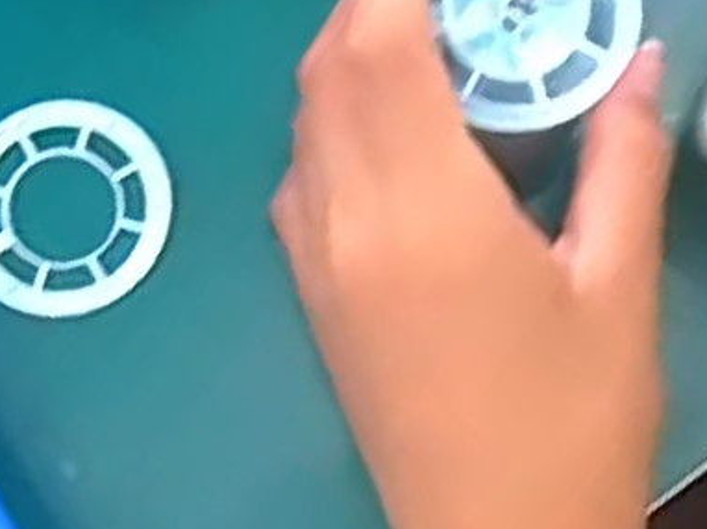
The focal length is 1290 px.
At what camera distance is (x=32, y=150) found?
34.6 cm

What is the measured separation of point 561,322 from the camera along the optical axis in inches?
11.19

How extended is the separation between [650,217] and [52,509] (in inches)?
6.48

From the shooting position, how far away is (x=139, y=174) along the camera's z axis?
345 millimetres

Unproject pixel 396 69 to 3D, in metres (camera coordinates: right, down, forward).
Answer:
(0.009, -0.042, 0.279)

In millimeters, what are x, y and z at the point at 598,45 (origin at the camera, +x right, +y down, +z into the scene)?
(56, -50, 303)

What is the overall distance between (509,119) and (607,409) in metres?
0.07

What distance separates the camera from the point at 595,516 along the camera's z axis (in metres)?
0.28

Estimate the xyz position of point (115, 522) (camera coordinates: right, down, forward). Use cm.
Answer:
(-6.2, 6.7, 33.1)

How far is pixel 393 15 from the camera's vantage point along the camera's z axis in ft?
0.92

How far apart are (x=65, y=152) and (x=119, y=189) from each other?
0.02 metres

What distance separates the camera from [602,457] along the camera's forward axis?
283 mm

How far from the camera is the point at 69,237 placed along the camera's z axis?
0.34 meters

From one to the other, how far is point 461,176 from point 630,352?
0.05 meters

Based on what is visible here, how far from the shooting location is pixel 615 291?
0.29m

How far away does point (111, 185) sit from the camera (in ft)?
1.13
